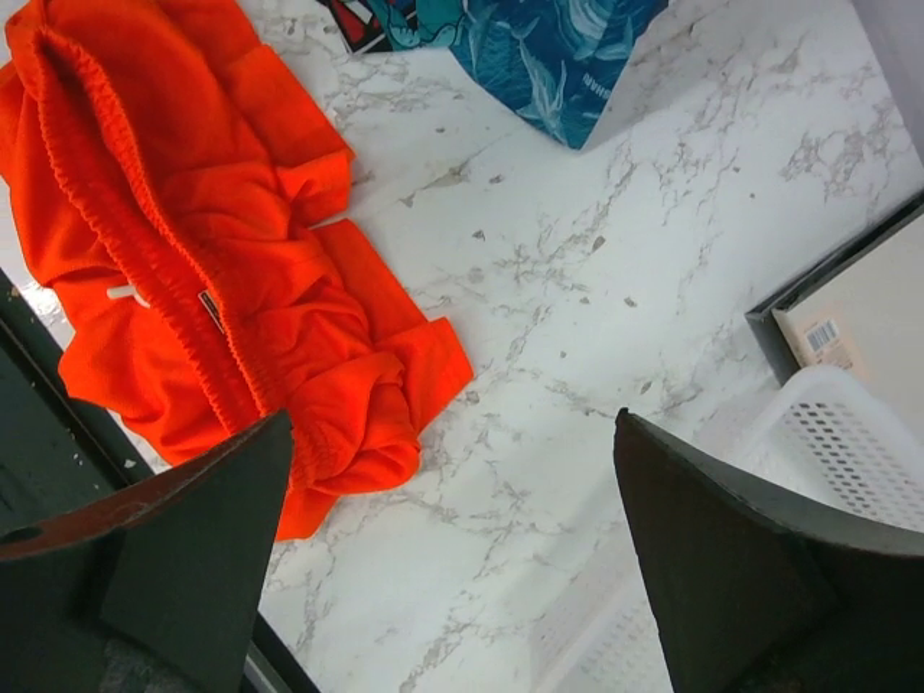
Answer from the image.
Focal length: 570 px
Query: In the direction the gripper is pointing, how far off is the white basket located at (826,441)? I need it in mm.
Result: 157 millimetres
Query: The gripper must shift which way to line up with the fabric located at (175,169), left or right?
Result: left
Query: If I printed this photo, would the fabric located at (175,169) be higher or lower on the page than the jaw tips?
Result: higher
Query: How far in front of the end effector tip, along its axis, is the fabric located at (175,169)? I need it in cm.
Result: 24.9 centimetres
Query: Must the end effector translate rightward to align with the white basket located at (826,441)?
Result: yes
